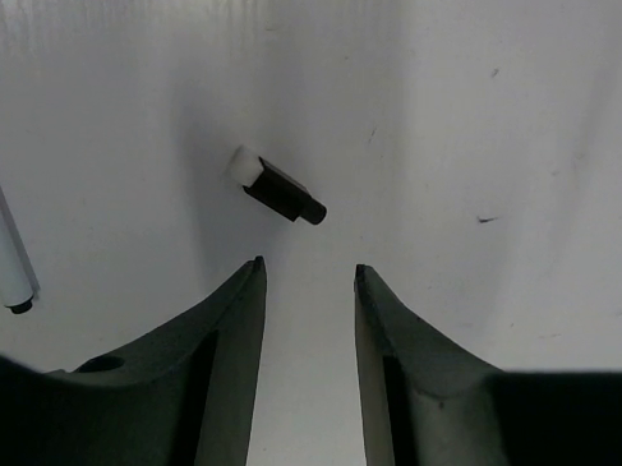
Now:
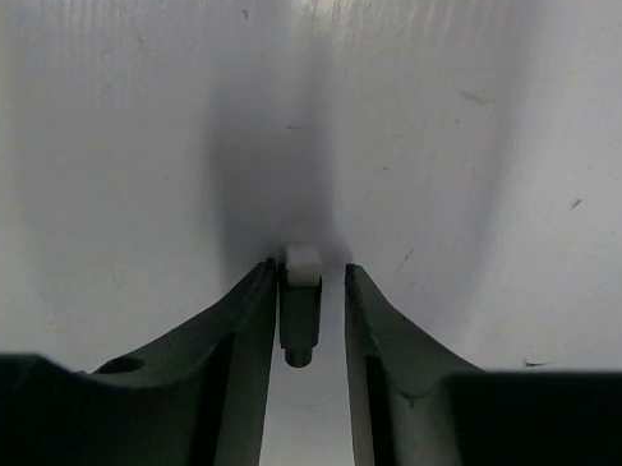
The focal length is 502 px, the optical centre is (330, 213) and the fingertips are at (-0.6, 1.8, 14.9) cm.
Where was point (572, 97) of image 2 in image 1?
out of view
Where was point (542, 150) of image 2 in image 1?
[461, 30]
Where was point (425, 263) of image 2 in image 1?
[388, 137]
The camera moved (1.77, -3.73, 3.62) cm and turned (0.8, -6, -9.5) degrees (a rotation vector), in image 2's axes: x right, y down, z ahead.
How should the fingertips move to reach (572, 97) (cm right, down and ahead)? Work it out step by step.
In image 1: out of view, so can't triangulate
Depth ≈ 13.9 cm
Right of the camera = (x - centre x) · depth / focal length = (572 - 330) · 13.9 / 502 = 6.7 cm
Down from the camera = (y - centre y) · depth / focal length = (97 - 213) · 13.9 / 502 = -3.2 cm
From the fingertips = (right, down, depth) - fingertips = (6.7, -3.2, 13.9) - (-0.6, 1.8, 14.9) = (7.3, -5.0, -1.0) cm
Would closing now pinch that exact spot? no
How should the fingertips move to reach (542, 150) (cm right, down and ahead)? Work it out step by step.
In image 1: (461, 30)
Lens distortion: small
Without the rotation = (461, 30) rotated by (-0.8, 6, 9.5) degrees = (547, 61)
Disparity in y = 61 - 150 = -89 px
Pixels from centre = 61 - 213 = -152 px
Depth = (focal length · move down - pixels from centre · move ahead) / disparity = (502 · (-3.73) - (-152) · 3.62) / (-89) = (-1872.46 - (-550.24)) / (-89) = -1322.22 / (-89) = 14.9 cm
Right of the camera = (x - centre x) · depth / focal length = (542 - 330) · 14.9 / 502 = 6.3 cm
Down from the camera = (y - centre y) · depth / focal length = (150 - 213) · 14.9 / 502 = -1.9 cm
From the fingertips = (right, down, depth) - fingertips = (6.3, -1.9, 14.9) - (-0.6, 1.8, 14.9) = (6.9, -3.7, 0.0) cm
Would closing now pinch that exact spot? no
